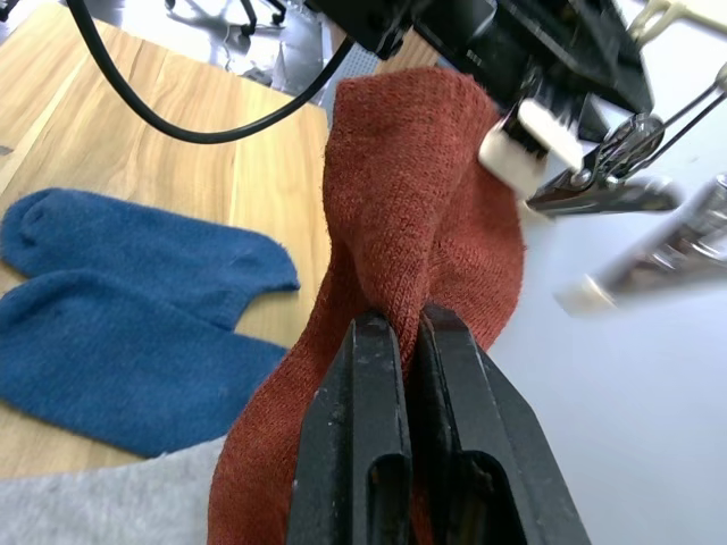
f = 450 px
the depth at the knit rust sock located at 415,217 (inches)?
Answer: Roughly 4 in from the viewpoint.
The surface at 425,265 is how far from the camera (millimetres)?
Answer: I'd estimate 93 mm.
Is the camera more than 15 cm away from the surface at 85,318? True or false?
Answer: true
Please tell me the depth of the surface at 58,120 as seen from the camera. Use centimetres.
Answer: Around 34 cm.
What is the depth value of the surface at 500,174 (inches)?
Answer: 5 in from the camera.
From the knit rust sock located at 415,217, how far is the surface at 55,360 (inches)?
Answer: It comes to 9 in.
